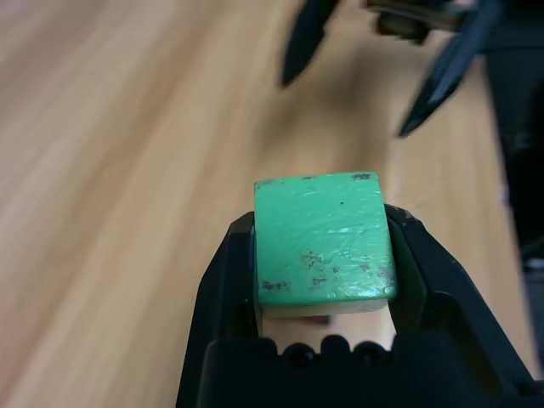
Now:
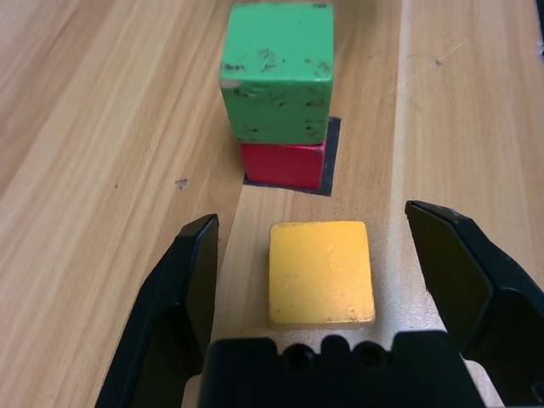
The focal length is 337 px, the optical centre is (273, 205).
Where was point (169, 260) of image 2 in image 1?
on the gripper
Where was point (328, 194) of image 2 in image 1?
[328, 323]
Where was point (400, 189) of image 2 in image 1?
[389, 320]
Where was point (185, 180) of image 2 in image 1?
hidden
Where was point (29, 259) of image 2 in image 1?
[75, 376]
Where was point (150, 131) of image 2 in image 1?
[180, 257]
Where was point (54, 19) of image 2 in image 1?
[104, 149]
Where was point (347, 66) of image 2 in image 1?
hidden
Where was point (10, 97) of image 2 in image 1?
[65, 220]
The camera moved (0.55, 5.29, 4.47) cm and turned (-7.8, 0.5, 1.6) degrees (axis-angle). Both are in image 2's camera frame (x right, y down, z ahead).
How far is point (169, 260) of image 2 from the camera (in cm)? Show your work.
Same point in image 1: it moves with the camera, so can't triangulate
Estimated depth ≈ 9.0 cm
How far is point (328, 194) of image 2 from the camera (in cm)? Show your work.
Same point in image 1: (328, 323)
Lens distortion: small
With the camera's turn undone = (328, 323) rotated by (7.8, -0.5, -1.6) degrees = (326, 272)
Shift in y = 272 - 194 = 78 px
Pixels from centre = 272 - 205 = 67 px
Depth = (focal length × move down - pixels from centre × move ahead) / shift = (337 × 5.29 - 67 × 4.47) / 78 = (1782.73 - 299.49) / 78 = 1483.24 / 78 = 19.0 cm
